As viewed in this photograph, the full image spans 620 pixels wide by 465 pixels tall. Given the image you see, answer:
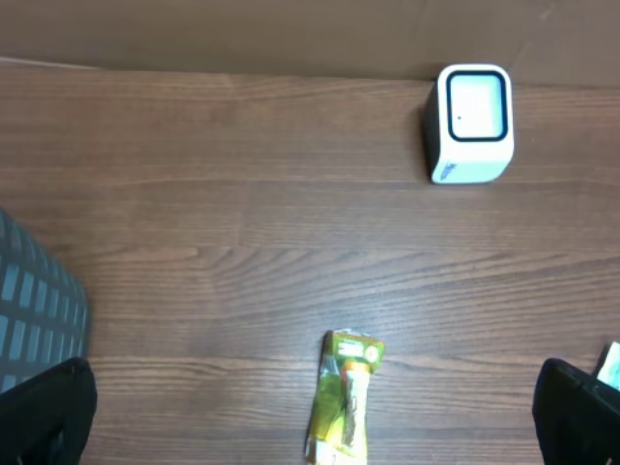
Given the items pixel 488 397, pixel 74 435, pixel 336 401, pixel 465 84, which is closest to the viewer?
pixel 74 435

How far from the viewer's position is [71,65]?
58.6 centimetres

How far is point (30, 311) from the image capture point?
308 mm

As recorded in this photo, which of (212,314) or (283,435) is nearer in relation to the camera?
(283,435)

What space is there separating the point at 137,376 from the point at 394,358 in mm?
273

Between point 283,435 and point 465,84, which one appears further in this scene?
point 465,84

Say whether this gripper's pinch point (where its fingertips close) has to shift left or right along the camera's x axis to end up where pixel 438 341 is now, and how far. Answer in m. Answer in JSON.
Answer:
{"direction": "right", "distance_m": 0.144}

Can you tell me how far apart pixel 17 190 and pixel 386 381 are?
485 millimetres

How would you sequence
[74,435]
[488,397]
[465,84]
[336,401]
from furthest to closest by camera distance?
1. [465,84]
2. [488,397]
3. [336,401]
4. [74,435]

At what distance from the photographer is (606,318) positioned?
1.592 feet

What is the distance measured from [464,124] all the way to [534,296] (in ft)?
0.71

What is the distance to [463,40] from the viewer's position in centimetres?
53.5

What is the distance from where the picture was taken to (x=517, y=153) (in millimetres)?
559

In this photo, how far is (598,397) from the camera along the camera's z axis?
0.227 feet

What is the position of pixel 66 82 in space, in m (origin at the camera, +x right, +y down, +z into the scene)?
(-0.327, -0.202, 0.557)

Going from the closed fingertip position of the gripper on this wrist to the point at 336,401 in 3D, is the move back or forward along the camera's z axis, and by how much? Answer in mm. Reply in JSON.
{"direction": "forward", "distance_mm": 315}

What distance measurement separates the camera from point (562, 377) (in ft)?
0.26

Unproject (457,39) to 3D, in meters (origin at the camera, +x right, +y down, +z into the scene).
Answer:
(0.189, -0.247, 0.533)

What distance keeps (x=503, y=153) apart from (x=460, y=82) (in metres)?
0.10

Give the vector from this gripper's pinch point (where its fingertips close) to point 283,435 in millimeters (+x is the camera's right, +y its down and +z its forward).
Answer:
(-26, 172, 327)

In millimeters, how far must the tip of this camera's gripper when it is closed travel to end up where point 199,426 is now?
380

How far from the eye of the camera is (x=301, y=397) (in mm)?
436

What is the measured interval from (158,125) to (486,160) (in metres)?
0.41

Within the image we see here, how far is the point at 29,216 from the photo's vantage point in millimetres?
489

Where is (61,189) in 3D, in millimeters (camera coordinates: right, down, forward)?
(-301, -52, 503)

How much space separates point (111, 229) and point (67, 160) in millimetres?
113

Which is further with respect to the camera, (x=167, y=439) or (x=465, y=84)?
(x=465, y=84)
